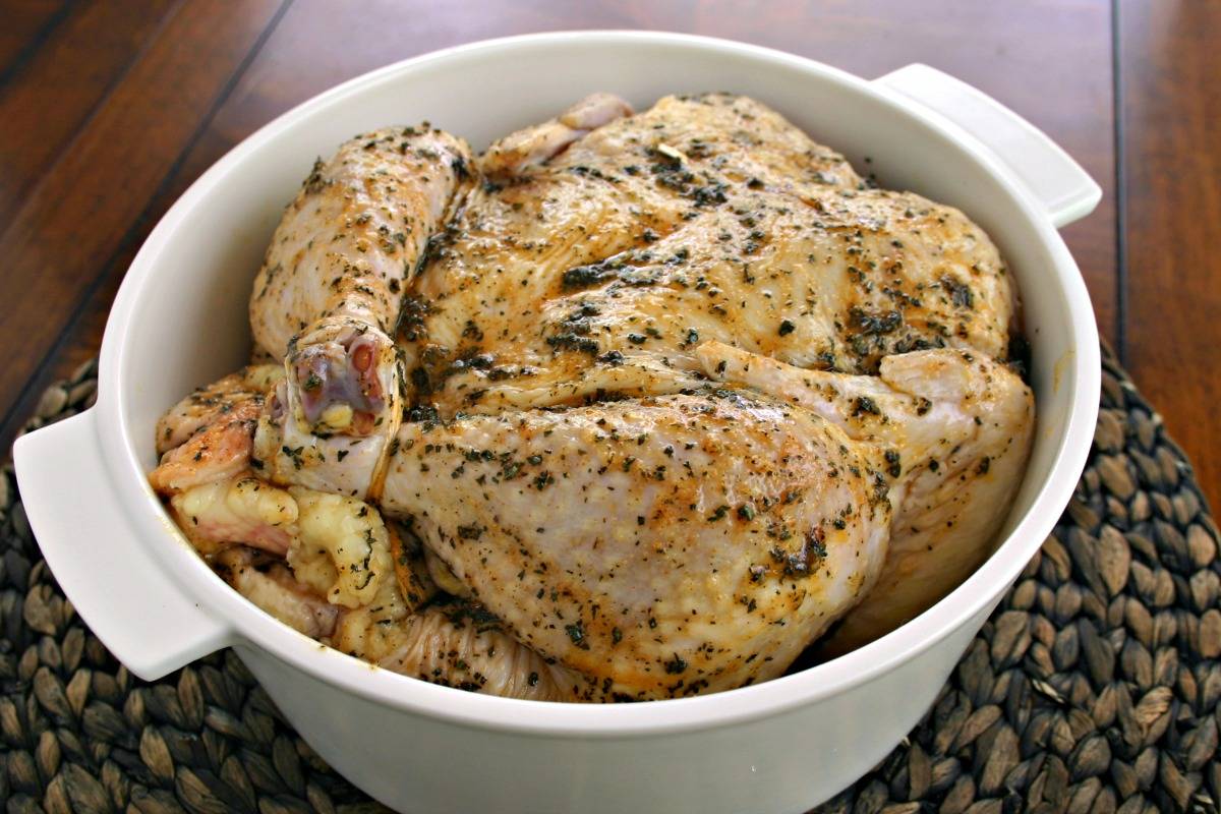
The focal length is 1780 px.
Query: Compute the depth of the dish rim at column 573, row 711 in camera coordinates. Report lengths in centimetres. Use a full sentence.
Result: In camera coordinates, the dish rim at column 573, row 711 has a depth of 40.8cm.
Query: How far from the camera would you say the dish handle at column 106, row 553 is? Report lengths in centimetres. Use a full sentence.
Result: From where the picture was taken, the dish handle at column 106, row 553 is about 44.7cm away.
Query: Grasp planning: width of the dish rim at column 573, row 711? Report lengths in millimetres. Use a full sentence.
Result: The dish rim at column 573, row 711 is roughly 237mm across.
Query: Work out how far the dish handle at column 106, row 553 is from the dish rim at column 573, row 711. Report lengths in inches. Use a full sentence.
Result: Measured in 3D, the distance from the dish handle at column 106, row 553 to the dish rim at column 573, row 711 is 5.0in.
